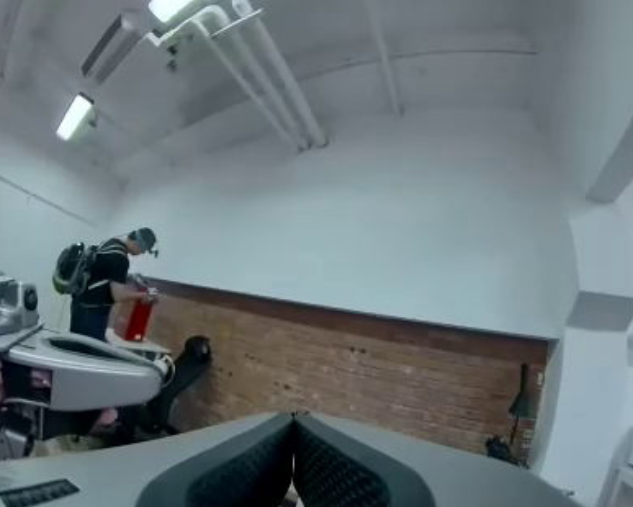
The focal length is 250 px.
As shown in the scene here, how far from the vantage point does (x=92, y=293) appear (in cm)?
143.1

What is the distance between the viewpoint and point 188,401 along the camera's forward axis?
173.9cm

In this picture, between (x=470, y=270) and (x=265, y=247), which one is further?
(x=265, y=247)

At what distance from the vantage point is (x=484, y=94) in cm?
161.3

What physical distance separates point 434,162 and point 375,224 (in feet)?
2.006

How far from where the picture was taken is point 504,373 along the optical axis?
3.637 ft

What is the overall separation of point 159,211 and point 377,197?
2479mm

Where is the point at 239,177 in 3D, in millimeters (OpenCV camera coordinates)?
(-715, -730, 2256)

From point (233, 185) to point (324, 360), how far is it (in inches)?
69.00

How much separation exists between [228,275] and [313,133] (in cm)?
134.4

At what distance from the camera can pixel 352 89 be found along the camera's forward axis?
1.863 metres

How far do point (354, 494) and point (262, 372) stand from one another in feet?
5.868

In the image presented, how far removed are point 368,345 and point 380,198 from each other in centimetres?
95.9

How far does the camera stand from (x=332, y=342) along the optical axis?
60.45 inches

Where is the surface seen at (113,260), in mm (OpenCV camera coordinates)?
(-1566, 16, 1578)

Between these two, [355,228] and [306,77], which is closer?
[355,228]

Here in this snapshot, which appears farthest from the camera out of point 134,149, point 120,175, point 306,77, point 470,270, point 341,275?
point 120,175

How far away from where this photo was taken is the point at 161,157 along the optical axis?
2809 millimetres

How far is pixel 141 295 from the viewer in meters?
1.913

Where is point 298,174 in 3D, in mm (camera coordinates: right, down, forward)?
(-141, -647, 1993)

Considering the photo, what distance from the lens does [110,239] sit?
1649 millimetres

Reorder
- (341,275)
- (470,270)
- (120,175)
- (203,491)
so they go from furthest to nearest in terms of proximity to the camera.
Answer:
(120,175) → (341,275) → (470,270) → (203,491)

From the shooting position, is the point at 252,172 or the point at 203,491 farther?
the point at 252,172
